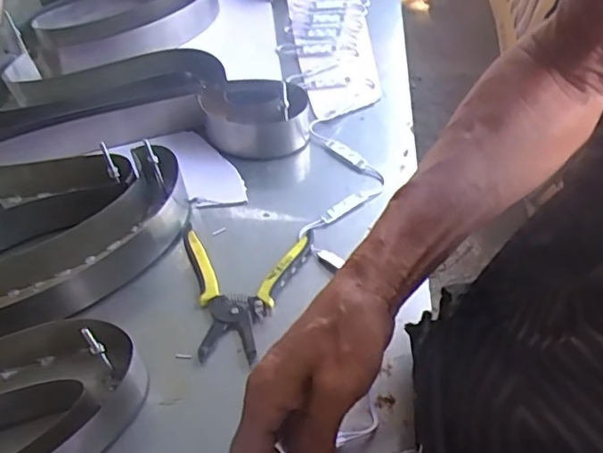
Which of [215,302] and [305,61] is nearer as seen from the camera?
[215,302]

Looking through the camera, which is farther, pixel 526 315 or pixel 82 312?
pixel 82 312

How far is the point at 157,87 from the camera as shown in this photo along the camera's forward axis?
699mm

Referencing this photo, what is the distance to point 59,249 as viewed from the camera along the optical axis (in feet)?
1.860

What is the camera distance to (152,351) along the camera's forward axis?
52.3cm

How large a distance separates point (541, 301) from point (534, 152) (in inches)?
5.41

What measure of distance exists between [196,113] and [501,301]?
0.477 metres

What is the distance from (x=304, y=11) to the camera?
0.883 meters

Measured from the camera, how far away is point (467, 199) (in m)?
0.364

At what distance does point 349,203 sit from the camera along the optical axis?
62.8 cm

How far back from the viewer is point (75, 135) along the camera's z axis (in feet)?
2.180

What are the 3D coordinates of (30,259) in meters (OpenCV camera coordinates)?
(-0.268, 0.033, 0.557)

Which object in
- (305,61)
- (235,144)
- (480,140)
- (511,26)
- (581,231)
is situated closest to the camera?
(581,231)

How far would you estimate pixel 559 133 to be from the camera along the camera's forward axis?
1.267 ft

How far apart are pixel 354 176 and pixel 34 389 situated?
1.316 ft

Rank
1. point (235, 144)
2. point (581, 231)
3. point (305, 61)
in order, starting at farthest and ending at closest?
point (305, 61) → point (235, 144) → point (581, 231)

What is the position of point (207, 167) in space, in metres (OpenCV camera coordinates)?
(-0.114, -0.072, 0.687)

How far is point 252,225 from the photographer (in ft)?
2.030

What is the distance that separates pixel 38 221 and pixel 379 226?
16.61 inches

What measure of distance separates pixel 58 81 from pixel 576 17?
608 mm

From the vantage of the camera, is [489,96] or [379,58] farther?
[379,58]

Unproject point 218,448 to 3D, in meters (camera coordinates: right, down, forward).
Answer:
(-0.071, 0.192, 0.487)
